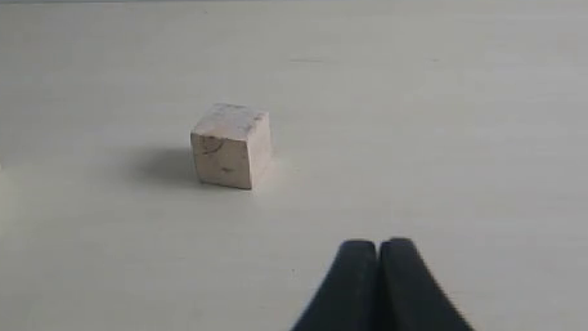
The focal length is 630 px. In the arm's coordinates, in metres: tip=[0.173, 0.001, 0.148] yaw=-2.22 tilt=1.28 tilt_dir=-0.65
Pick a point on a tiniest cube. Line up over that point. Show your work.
Tiniest cube: pixel (229, 146)
Going straight down, the gripper lands: below the picture
Offset right in the picture ≈ -0.086 m
Offset up in the picture ≈ 0.232 m
Picture right, in the arm's axes = (cos(yaw), sin(yaw)) = (cos(-2.22), sin(-2.22)) = (-0.605, -0.797)
Picture up, in the arm's axes = (-sin(yaw), cos(yaw)) = (0.797, -0.605)
Move = offset right · picture right + offset up · picture up = -0.086 · (-0.605, -0.797) + 0.232 · (0.797, -0.605) = (0.237, -0.072) m
Goal = tip + move = (0.173, 0.001) + (0.237, -0.072) = (0.410, -0.071) m
Length of the move = √(0.237² + (-0.072)²) = 0.248 m
Already lined up (within 0.02 m)? 0.248 ≥ 0.02, so no
